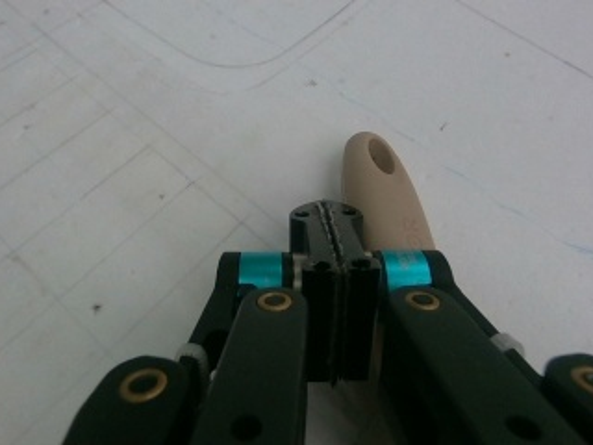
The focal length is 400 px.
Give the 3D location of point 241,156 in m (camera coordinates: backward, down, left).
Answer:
(-0.125, -0.021, 0.017)

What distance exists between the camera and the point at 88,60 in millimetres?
136

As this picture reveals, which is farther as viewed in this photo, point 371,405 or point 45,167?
point 45,167

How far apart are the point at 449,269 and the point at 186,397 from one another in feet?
0.170

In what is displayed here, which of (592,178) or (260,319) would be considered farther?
(592,178)

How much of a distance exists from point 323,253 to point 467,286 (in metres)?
0.058

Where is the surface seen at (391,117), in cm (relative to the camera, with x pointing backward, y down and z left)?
(-13.8, -3.5, -3.2)

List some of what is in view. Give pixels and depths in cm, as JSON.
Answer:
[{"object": "spoon", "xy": [386, 190], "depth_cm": 9.6}]

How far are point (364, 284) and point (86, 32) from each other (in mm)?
137

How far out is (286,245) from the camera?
11.4cm

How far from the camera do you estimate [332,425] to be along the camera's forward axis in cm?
9.4

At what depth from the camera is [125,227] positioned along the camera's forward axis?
0.112 metres

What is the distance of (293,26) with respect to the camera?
152 mm

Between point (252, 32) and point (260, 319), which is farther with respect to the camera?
point (252, 32)

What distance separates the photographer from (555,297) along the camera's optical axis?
116mm

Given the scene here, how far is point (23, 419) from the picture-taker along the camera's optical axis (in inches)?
3.53

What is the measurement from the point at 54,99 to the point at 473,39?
6.05 inches

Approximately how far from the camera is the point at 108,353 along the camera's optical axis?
9.7cm
